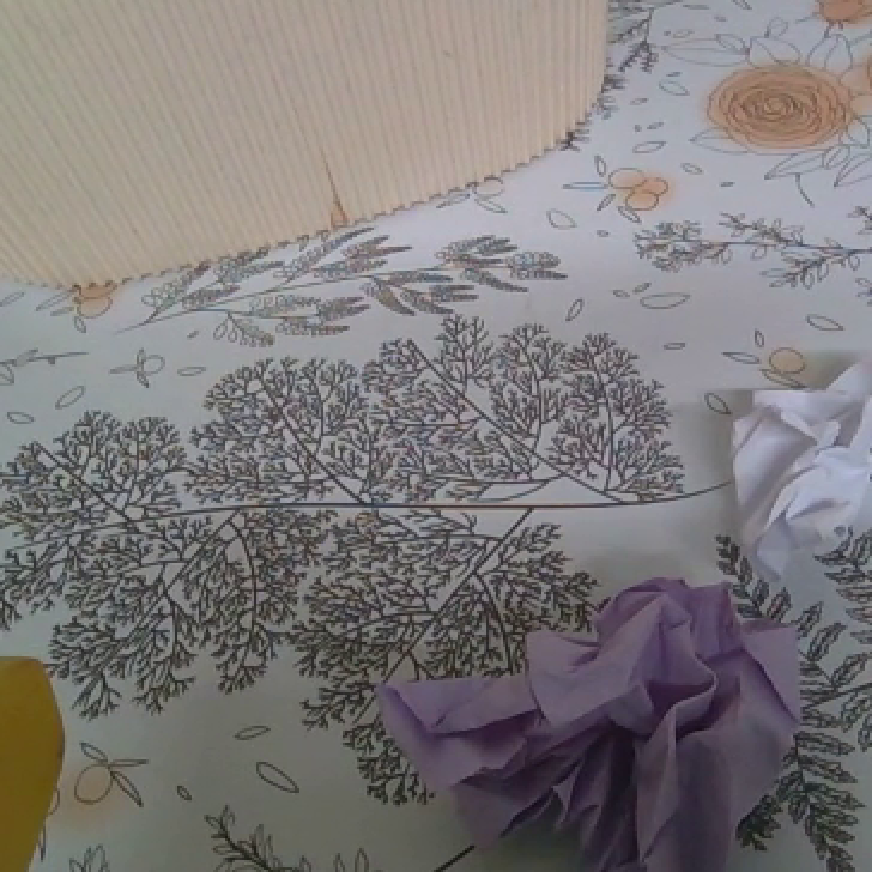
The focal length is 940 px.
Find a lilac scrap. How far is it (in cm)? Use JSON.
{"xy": [614, 739], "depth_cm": 14.3}
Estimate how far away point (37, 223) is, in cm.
23.2
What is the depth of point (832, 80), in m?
0.267
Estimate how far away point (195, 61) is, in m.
0.200
